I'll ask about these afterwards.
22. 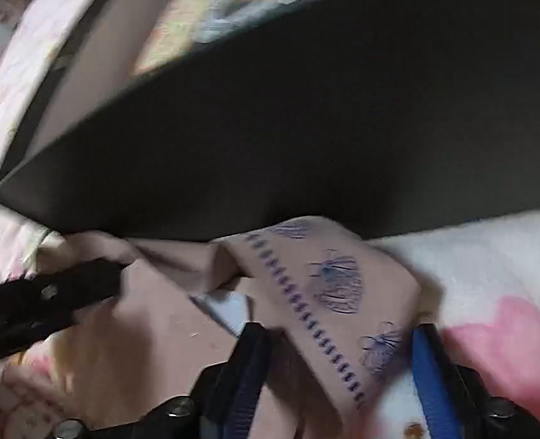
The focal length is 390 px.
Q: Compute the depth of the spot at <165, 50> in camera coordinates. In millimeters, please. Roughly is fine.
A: 194mm
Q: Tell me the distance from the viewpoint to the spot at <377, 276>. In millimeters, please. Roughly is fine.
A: 109mm
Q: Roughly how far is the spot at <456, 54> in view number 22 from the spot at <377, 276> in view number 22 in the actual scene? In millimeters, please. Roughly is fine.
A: 69mm
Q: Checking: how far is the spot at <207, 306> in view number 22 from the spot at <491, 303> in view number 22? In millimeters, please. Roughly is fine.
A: 103mm
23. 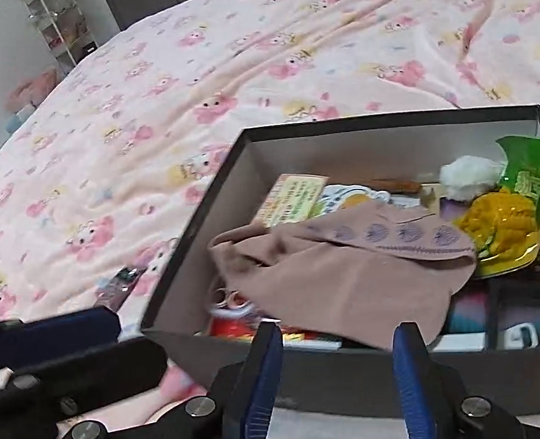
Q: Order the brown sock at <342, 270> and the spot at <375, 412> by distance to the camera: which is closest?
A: the spot at <375, 412>
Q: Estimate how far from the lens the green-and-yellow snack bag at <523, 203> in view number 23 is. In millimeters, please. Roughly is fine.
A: 233mm
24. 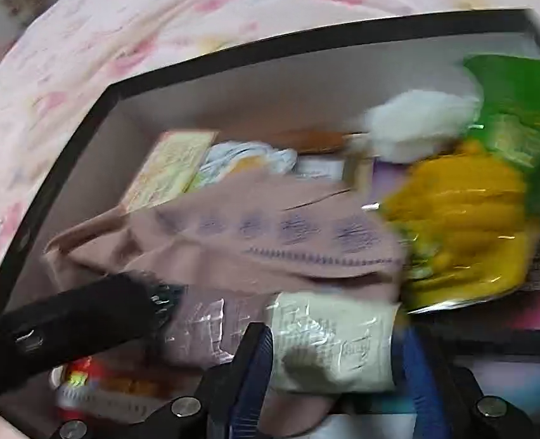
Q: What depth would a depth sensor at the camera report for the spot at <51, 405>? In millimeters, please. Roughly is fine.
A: 197mm
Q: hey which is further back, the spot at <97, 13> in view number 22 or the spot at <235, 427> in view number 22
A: the spot at <97, 13> in view number 22
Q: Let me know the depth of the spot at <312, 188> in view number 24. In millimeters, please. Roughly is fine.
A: 177mm
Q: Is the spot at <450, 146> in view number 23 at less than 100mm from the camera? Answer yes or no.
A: no
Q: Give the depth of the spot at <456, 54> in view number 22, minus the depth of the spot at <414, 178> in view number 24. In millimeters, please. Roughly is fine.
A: -97mm
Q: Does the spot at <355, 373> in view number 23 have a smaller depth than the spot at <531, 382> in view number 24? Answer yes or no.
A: no
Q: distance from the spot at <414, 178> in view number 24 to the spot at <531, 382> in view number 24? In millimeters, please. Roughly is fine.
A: 98mm
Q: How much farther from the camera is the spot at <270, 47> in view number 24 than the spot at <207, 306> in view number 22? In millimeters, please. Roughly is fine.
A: 71mm
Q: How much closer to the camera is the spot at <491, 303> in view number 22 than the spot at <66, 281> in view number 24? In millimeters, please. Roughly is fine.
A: 104mm
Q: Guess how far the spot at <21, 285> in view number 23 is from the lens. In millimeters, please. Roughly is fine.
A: 498mm
